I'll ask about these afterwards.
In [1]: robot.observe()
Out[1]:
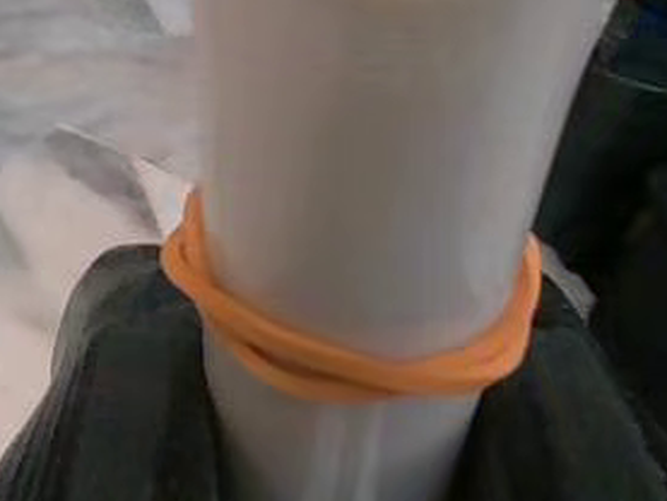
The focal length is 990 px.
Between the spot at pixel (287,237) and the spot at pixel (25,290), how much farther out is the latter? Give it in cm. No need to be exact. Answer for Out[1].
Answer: 98
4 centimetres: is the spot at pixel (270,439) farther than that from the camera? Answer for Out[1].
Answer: Yes
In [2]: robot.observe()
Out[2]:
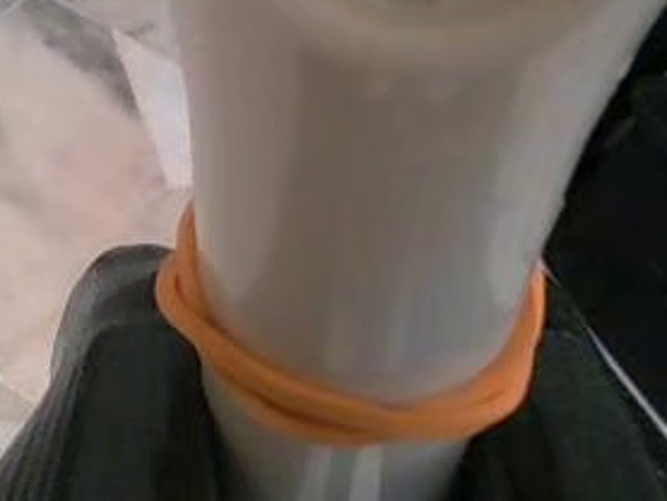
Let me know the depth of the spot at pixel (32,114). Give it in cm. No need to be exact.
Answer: 107
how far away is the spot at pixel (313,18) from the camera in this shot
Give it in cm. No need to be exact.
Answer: 6
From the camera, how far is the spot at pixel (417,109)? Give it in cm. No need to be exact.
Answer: 6
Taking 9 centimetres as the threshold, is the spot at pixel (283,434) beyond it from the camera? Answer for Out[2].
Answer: No
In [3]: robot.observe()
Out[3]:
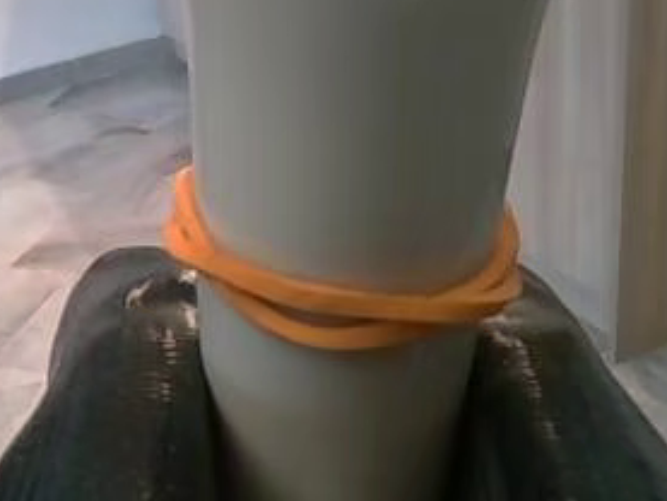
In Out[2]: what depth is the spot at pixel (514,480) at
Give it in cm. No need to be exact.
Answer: 7
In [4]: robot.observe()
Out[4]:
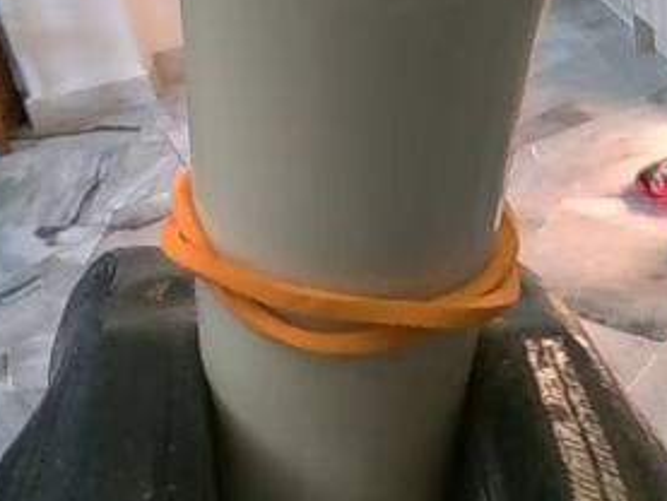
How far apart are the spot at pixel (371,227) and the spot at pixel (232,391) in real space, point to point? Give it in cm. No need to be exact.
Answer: 2
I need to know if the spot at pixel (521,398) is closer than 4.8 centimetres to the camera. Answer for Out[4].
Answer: No
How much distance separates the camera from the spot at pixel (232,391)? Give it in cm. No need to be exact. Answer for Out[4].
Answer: 7
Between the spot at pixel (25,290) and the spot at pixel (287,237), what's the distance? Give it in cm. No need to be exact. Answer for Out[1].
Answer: 104
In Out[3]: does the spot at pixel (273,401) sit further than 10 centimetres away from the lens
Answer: No
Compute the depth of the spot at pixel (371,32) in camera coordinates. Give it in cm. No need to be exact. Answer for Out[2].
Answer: 6
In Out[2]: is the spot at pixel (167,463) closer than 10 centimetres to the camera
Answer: Yes
